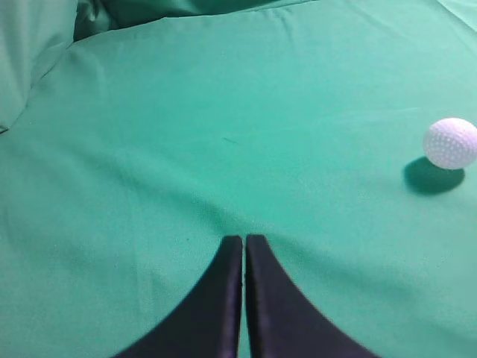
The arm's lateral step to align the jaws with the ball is 0.159 meters to the right.
